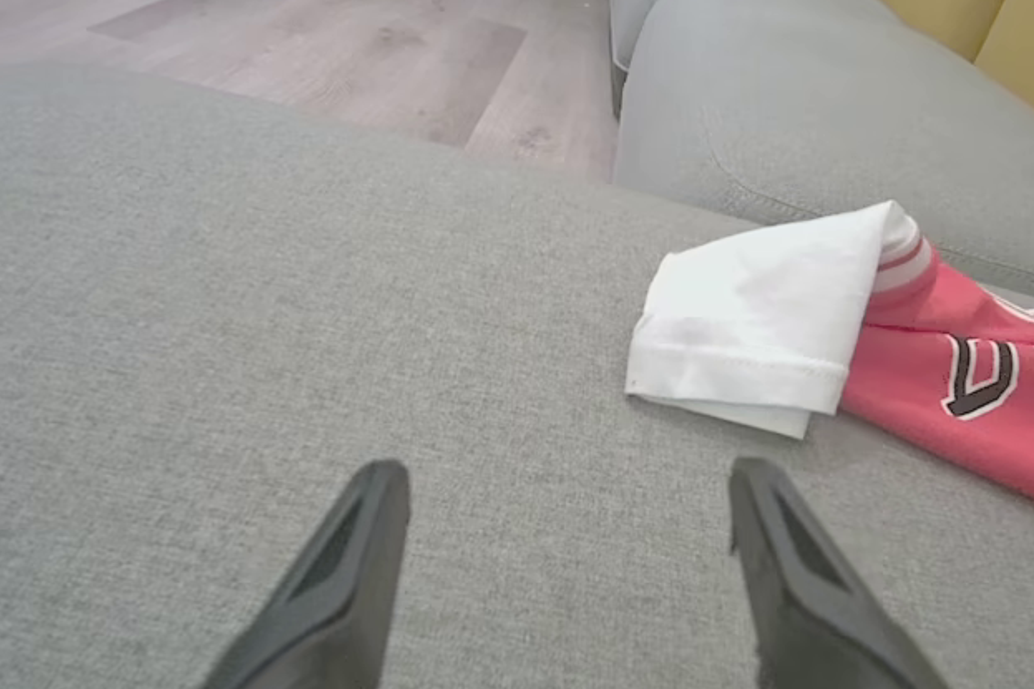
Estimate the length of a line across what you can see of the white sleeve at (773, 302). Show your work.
Physical size ≈ 6.5 cm
Endpoints: (663, 260), (857, 335)
Apparent size = √((857 - 663)² + (335 - 260)²) = 208 px
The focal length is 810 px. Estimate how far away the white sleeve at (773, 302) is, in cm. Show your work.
Depth = focal length · physical size / apparent size = 810 · 6.5 / 208 = 25.3 cm
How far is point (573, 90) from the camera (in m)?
1.864
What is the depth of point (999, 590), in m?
0.226
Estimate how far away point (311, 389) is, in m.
0.228
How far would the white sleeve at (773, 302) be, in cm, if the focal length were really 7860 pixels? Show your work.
Depth = focal length · physical size / apparent size = 7860 · 6.5 / 208 = 245.6 cm
